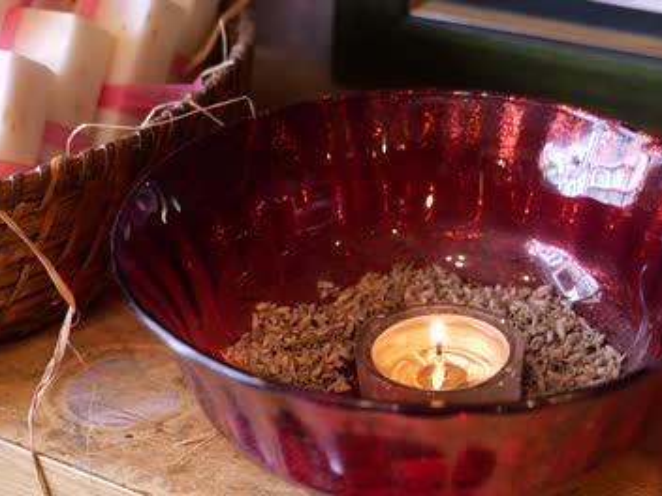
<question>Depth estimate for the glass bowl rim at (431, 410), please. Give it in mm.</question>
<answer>513mm.</answer>
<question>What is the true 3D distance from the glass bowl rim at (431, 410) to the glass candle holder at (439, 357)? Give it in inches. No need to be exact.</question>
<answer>4in.</answer>
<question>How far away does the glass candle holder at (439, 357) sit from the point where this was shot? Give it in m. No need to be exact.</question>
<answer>0.63m.</answer>
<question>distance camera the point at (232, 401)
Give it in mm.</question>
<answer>542mm.</answer>
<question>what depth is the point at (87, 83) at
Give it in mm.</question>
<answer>669mm.</answer>
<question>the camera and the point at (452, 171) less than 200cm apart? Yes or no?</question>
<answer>Yes.</answer>
